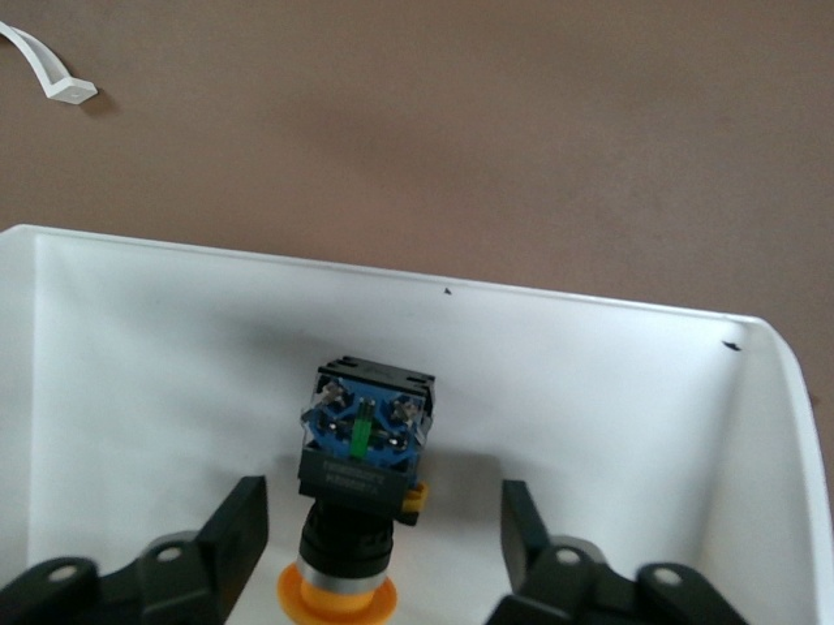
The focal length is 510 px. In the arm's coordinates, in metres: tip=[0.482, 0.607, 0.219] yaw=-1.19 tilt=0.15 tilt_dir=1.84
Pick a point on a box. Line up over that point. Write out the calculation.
Box: at (656, 423)
Going straight down, the gripper lands at: (387, 497)
Error right in the picture ≈ 0.088 m
Error up in the picture ≈ 0.022 m
Picture right, in the arm's axes = (cos(yaw), sin(yaw)) = (cos(-1.19), sin(-1.19)) = (0.372, -0.928)
Picture up, in the arm's axes = (-sin(yaw), cos(yaw)) = (0.928, 0.372)
Move = error right · picture right + error up · picture up = 0.088 · (0.372, -0.928) + 0.022 · (0.928, 0.372) = (0.053, -0.073) m
New position = tip + move = (0.482, 0.607) + (0.053, -0.073) = (0.535, 0.534) m
Distance to move = √(0.053² + (-0.073)²) = 0.090 m
Already lined up (within 0.02 m)? 0.090 ≥ 0.02, so no
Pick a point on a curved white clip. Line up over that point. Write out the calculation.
Curved white clip: at (59, 85)
Going straight down, the gripper lands at: (387, 497)
Error right in the picture ≈ -0.283 m
Error up in the picture ≈ 0.211 m
Picture right, in the arm's axes = (cos(yaw), sin(yaw)) = (cos(-1.19), sin(-1.19)) = (0.372, -0.928)
Picture up, in the arm's axes = (-sin(yaw), cos(yaw)) = (0.928, 0.372)
Move = error right · picture right + error up · picture up = -0.283 · (0.372, -0.928) + 0.211 · (0.928, 0.372) = (0.091, 0.341) m
New position = tip + move = (0.482, 0.607) + (0.091, 0.341) = (0.573, 0.948) m
Distance to move = √(0.091² + 0.341²) = 0.353 m
Already lined up (within 0.02 m)? 0.353 ≥ 0.02, so no
